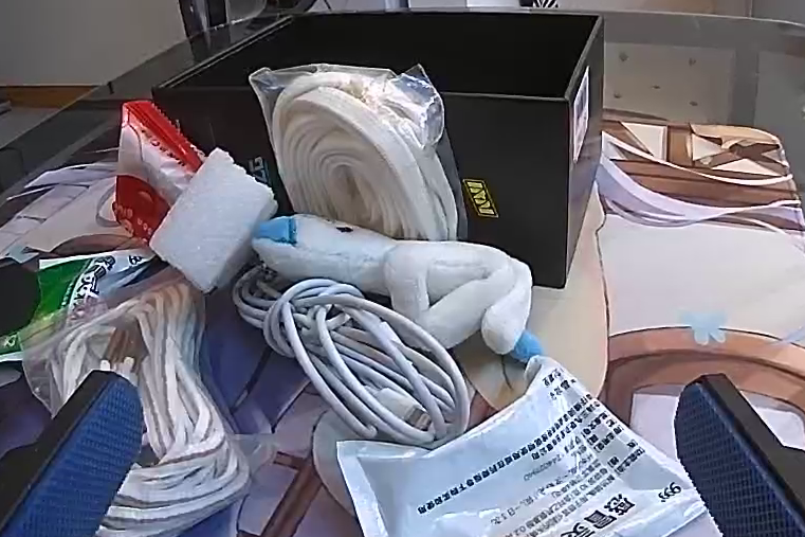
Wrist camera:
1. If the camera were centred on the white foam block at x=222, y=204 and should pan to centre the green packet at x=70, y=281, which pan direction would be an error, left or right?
right
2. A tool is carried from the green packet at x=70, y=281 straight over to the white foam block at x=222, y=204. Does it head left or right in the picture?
right
